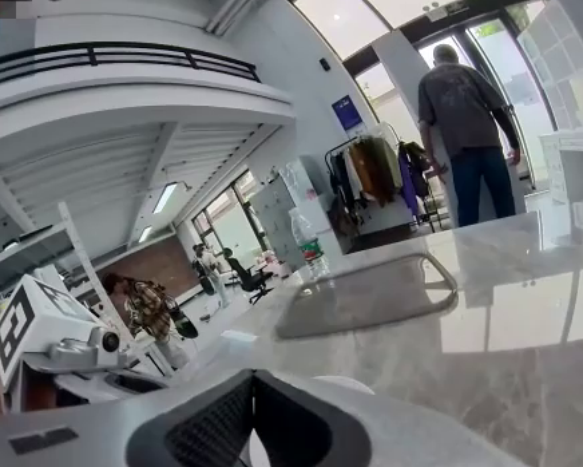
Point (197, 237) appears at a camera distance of 485.4 centimetres.
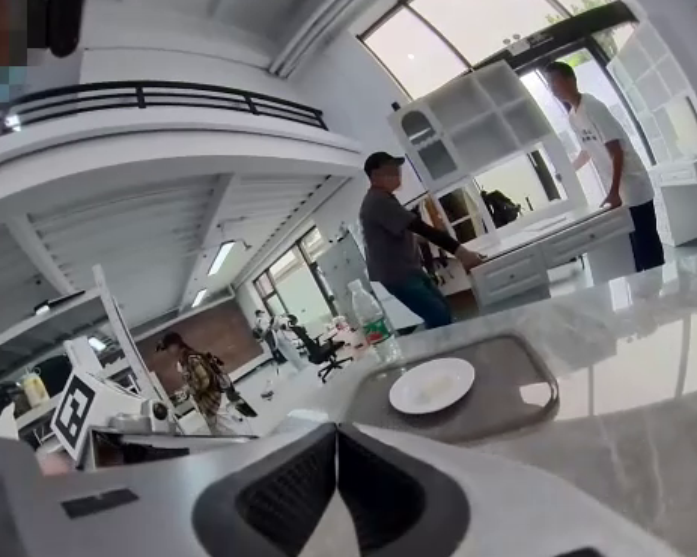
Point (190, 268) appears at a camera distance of 369.4 centimetres.
